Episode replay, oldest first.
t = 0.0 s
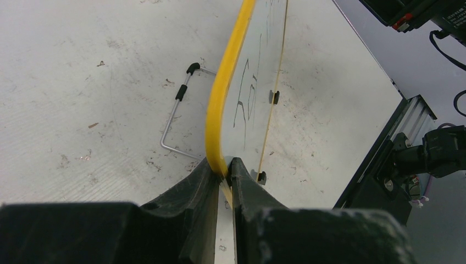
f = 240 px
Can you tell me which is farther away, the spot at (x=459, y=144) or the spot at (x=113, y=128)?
The spot at (x=459, y=144) is deeper.
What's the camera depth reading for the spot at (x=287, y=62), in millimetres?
Maybe 505 mm.
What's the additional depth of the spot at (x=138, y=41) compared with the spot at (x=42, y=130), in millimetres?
Roughly 90 mm farther from the camera.
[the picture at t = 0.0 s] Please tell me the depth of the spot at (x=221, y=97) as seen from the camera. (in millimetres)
Approximately 93 mm.
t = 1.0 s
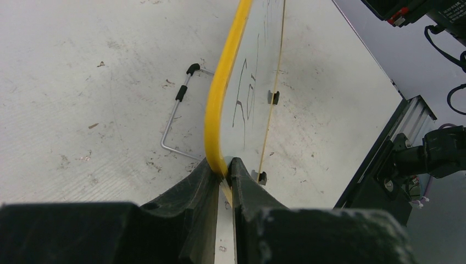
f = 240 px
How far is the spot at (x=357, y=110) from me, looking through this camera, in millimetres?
Its depth is about 566 mm.
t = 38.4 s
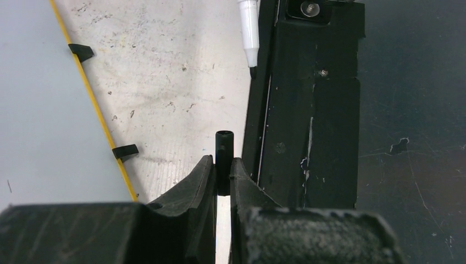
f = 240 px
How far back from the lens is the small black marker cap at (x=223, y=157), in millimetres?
I'd estimate 140 mm.
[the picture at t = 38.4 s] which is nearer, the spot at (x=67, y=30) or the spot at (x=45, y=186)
The spot at (x=45, y=186) is in front.
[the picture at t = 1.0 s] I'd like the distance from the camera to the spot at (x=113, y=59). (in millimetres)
Its depth is about 342 mm.
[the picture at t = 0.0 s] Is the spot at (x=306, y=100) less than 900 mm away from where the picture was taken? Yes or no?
Yes.
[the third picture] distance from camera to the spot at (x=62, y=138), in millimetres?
Around 247 mm.
